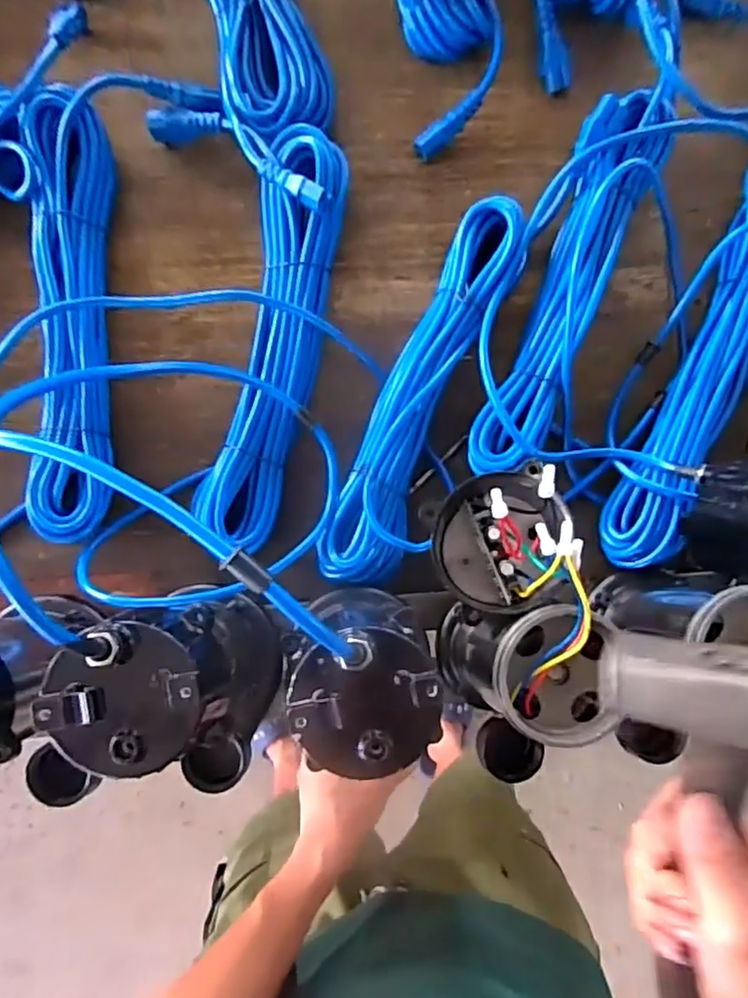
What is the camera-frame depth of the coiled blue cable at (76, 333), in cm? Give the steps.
Opposite edges: (67, 87), (76, 542)
Actual span across the view ≈ 37.7 cm
Apparent span = sqrt((76 - 67)^2 + (542 - 87)^2) = 455 px
Focal length ≈ 630 px
Depth = focal length * actual span / apparent span = 630 * 37.7 / 455 = 52.2 cm
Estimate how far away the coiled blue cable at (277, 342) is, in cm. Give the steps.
Opposite edges: (320, 132), (231, 541)
Actual span across the view ≈ 35.5 cm
Apparent span = sqrt((320 - 231)^2 + (541 - 132)^2) = 419 px
Depth = focal length * actual span / apparent span = 630 * 35.5 / 419 = 53.4 cm
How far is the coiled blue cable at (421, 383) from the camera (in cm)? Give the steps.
Opposite edges: (506, 195), (346, 582)
Actual span across the view ≈ 36.3 cm
Apparent span = sqrt((506 - 346)^2 + (582 - 195)^2) = 419 px
Depth = focal length * actual span / apparent span = 630 * 36.3 / 419 = 54.6 cm
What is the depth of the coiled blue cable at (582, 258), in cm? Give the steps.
Opposite edges: (644, 91), (492, 471)
Actual span across the view ≈ 35.4 cm
Apparent span = sqrt((644 - 492)^2 + (471 - 91)^2) = 409 px
Depth = focal length * actual span / apparent span = 630 * 35.4 / 409 = 54.5 cm
